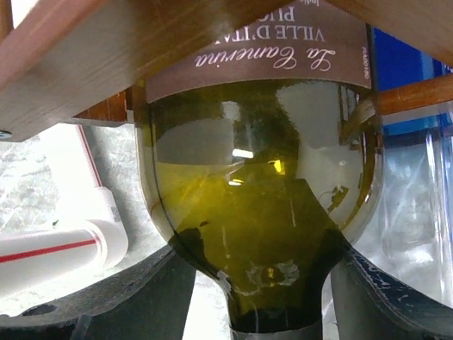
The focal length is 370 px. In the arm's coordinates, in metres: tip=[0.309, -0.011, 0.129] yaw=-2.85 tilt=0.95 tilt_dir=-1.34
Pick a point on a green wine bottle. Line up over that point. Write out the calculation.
Green wine bottle: at (258, 191)
Going straight down, the gripper lands at: (262, 245)
Offset right in the image ≈ -0.003 m
Offset up in the image ≈ 0.017 m
Image right, in the arm's axes = (cos(yaw), sin(yaw)) = (cos(-2.85), sin(-2.85)) = (-0.958, -0.287)
Image up, in the arm's axes = (-sin(yaw), cos(yaw)) = (0.287, -0.958)
Move = offset right * image right + offset up * image up = -0.003 * (-0.958, -0.287) + 0.017 * (0.287, -0.958) = (0.008, -0.015) m
New position = tip + move = (0.309, -0.011) + (0.008, -0.015) = (0.317, -0.026) m
Distance to move = sqrt(0.008^2 + (-0.015)^2) = 0.017 m
Lined up before the move (within 0.02 m)? 0.017 < 0.02, so yes
